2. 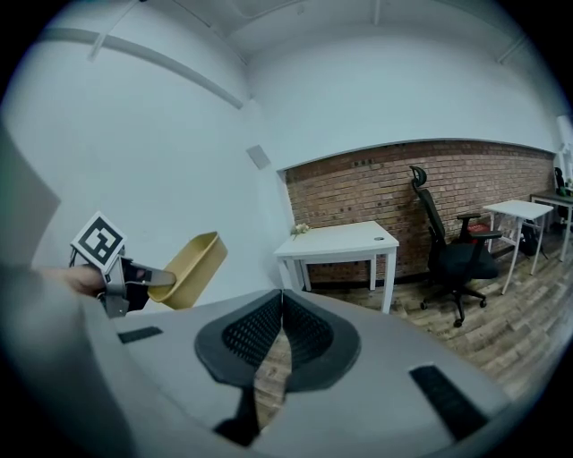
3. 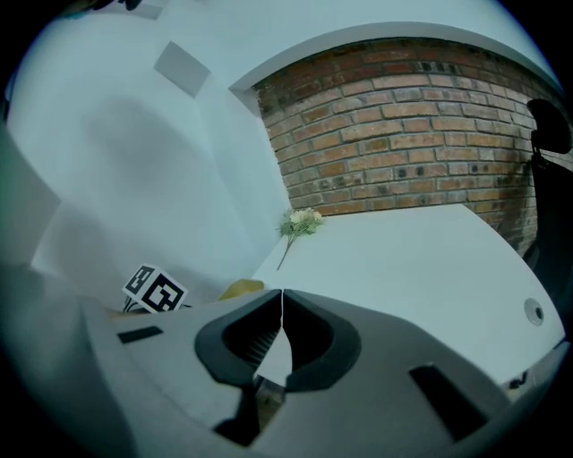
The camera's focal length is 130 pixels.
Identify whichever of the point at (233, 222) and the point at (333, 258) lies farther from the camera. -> The point at (233, 222).
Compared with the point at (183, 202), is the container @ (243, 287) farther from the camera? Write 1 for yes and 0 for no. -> 0
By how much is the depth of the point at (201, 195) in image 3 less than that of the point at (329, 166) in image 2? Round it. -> 31 inches.
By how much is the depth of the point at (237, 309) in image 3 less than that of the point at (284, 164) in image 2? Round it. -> 46 inches.
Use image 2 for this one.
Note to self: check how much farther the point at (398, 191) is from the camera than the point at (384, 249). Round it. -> About 14 inches.
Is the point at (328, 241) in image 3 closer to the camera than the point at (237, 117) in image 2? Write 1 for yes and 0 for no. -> 1
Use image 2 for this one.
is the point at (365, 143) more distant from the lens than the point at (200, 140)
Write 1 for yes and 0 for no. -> 1
